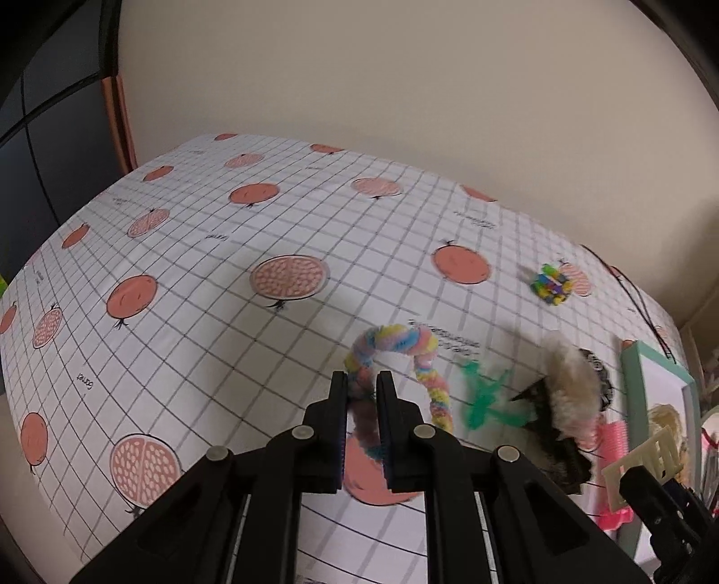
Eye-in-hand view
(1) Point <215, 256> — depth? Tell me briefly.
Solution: Depth: 263 mm.
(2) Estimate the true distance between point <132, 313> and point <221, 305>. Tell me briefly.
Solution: 105 mm or so.
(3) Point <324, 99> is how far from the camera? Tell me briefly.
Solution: Around 443 mm.
